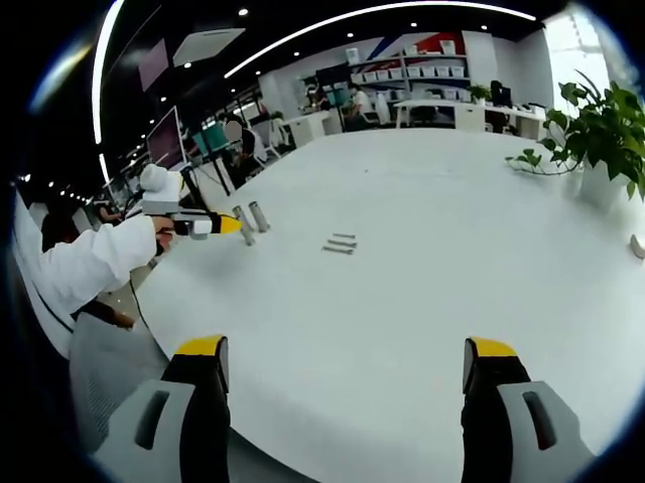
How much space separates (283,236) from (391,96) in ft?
17.36

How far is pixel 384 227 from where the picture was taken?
1.108ft

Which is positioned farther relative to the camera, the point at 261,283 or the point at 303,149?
the point at 303,149

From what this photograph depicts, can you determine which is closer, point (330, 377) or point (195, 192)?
point (330, 377)

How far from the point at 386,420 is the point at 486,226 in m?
0.30

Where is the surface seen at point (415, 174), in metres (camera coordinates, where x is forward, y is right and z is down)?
(0.467, 0.193, -0.173)

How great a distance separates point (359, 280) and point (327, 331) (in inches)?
3.11

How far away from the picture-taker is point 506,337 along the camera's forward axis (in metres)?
0.15

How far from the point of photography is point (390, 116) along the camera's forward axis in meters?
3.96

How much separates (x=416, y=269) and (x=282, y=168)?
67.4 cm

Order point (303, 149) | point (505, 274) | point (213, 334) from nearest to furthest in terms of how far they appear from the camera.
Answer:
1. point (505, 274)
2. point (213, 334)
3. point (303, 149)

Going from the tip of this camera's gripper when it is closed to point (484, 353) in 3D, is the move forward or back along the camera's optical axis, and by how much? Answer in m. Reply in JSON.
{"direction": "back", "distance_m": 0.057}

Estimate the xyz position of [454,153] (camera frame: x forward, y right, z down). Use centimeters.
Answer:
(54.0, 36.6, -28.8)

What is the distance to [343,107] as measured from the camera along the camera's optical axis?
345.0 centimetres

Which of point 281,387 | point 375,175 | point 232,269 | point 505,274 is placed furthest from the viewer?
point 375,175

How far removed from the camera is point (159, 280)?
392 mm

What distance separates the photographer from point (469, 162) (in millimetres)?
472

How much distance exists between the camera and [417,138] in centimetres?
72.3

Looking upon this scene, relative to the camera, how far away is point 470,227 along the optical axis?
288mm

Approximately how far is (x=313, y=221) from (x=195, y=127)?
2.03 metres

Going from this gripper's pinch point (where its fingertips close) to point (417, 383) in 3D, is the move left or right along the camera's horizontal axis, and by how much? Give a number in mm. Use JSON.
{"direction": "right", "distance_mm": 71}

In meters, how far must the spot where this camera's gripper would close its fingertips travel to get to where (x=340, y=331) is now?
0.10

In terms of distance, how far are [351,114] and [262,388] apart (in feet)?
14.33

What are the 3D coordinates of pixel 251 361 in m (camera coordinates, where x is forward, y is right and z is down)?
(0.208, -0.096, 0.133)

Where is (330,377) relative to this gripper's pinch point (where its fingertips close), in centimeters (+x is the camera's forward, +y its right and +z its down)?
(5.5, -0.9, 6.6)

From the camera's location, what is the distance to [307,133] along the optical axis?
10.166 feet

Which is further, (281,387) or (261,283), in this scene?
(261,283)
